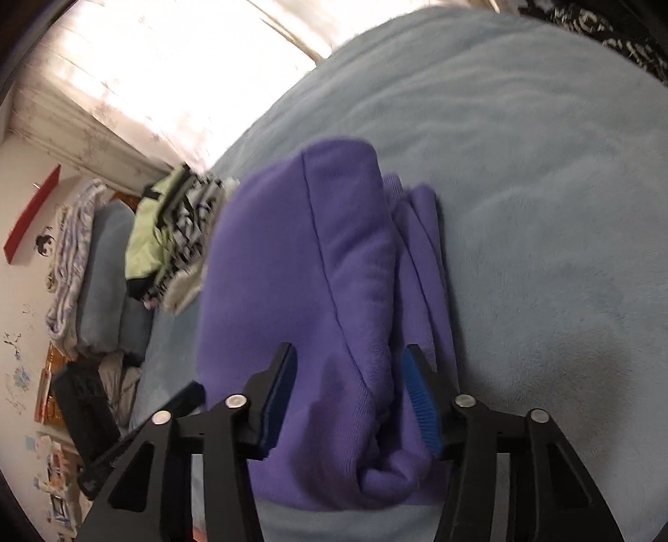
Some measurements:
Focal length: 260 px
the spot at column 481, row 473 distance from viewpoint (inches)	1.6
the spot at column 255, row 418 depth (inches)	2.7
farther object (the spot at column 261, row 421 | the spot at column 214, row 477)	spot at column 261, row 421
